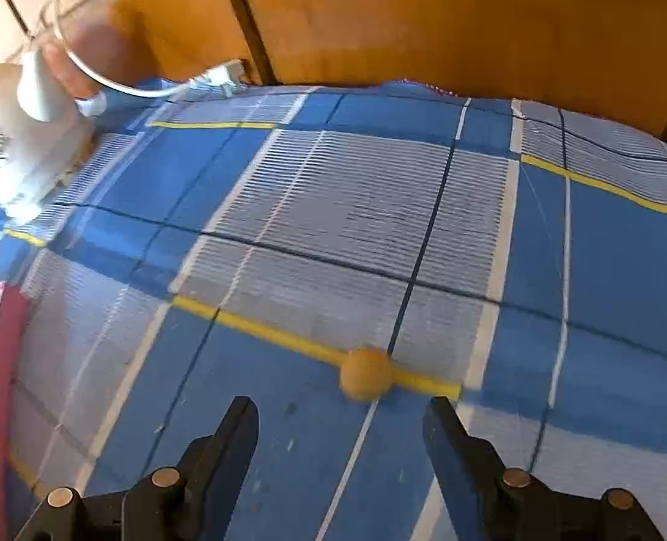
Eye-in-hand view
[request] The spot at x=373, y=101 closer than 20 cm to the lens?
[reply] nope
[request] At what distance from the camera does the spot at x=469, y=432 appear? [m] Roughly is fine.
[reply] I'd say 0.14 m.
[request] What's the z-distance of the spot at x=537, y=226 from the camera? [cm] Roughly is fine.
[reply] The camera is 19 cm from the spot at x=537, y=226.
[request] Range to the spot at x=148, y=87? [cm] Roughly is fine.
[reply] Close to 39 cm.
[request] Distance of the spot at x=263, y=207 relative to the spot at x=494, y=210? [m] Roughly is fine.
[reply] My estimate is 0.14 m.
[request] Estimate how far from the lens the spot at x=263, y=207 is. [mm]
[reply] Looks like 234 mm.
